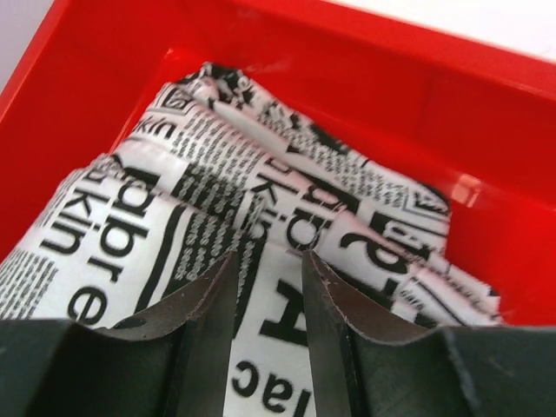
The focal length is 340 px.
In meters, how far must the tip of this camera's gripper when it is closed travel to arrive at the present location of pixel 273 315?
0.027

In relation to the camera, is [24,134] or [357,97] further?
[24,134]

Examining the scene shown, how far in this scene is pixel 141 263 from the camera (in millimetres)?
166

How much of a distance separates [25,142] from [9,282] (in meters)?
0.100

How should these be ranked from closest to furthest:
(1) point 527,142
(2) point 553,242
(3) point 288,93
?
(1) point 527,142 < (2) point 553,242 < (3) point 288,93

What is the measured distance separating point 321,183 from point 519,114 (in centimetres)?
9.1

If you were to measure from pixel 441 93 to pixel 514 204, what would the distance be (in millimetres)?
74

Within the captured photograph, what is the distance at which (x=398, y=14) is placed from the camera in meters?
0.213

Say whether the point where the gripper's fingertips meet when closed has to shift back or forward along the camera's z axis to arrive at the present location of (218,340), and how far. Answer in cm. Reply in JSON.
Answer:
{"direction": "back", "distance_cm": 5.4}

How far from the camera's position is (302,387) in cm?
14.5

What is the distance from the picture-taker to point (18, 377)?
0.031m

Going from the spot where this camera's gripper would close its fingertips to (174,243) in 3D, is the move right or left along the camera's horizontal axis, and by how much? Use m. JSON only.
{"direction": "left", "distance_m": 0.047}

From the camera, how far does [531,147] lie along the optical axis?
0.135 meters

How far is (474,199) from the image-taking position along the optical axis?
174mm

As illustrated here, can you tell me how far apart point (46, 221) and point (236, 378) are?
12.5 centimetres

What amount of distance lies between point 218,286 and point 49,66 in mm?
197

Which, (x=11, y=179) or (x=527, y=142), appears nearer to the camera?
(x=527, y=142)

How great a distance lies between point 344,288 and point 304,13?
0.384 ft

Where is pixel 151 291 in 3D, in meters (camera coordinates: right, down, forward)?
(-0.061, 0.038, 0.163)

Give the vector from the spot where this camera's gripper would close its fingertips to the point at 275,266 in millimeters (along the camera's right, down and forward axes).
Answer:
(3, 5, 7)

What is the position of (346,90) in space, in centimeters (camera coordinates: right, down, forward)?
(3.5, -6.2, 17.4)

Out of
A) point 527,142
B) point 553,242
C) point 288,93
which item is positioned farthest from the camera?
point 288,93

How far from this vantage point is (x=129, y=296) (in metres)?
0.162

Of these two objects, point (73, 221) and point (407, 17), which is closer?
point (73, 221)

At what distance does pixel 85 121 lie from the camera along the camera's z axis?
0.787 feet

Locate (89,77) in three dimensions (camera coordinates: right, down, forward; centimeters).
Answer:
(-12.8, -9.1, 22.8)

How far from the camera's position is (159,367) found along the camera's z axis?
52 millimetres
